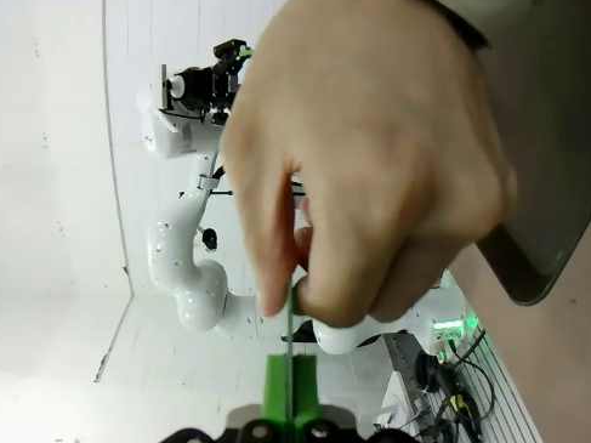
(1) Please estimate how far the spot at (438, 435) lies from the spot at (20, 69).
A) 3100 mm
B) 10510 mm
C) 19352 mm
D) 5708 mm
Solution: A)
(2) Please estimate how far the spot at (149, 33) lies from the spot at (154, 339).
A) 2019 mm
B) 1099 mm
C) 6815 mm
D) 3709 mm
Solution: A)
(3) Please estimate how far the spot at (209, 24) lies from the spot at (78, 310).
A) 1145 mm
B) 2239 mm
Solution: B)
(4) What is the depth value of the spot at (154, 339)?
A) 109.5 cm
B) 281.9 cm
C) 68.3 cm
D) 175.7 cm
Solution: B)
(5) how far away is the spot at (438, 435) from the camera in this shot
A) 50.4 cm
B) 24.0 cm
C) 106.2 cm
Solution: C)
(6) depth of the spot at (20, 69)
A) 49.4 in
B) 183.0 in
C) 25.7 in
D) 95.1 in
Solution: D)
